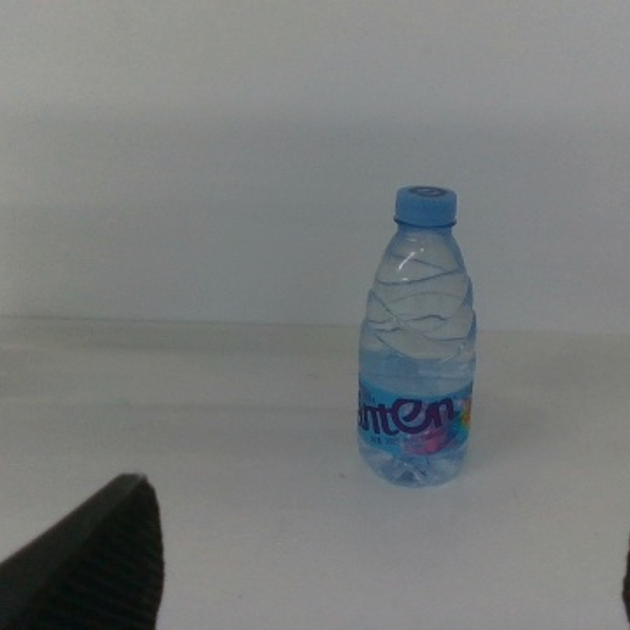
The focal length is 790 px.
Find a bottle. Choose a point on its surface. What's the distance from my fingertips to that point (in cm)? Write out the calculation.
Where the fingertips would meet: at (403, 524), depth ≈ 11.9 cm
Bottle: at (419, 324), depth ≈ 42.7 cm
Forward = object depth − fingertip depth = 42.7 − 11.9 = 30.8 cm
Right of the fingertips ≈ 2.6 cm
Down from the fingertips ≈ -2.6 cm
Distance = √(forward² + right² + down²) = √(30.8² + 2.6² + (-2.6)²) = 31.0 cm
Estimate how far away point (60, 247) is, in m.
0.664
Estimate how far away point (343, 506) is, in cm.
44.1
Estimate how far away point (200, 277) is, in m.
0.669
